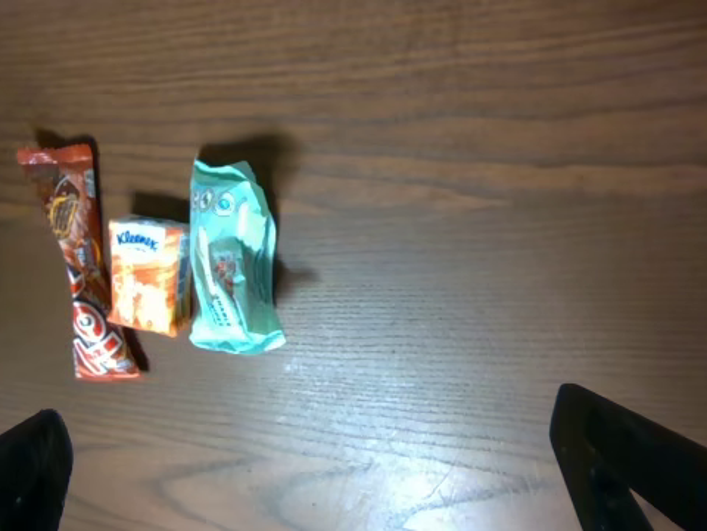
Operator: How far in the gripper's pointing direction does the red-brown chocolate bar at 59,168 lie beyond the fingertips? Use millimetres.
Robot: 246
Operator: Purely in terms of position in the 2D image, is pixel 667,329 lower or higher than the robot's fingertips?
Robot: higher
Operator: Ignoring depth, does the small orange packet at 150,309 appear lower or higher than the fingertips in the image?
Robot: higher
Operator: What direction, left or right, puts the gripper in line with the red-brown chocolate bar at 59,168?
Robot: left
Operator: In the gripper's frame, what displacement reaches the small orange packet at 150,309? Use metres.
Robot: left: 0.095, then down: 0.084, then forward: 0.197
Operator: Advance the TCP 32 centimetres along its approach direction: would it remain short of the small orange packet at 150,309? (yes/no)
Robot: no
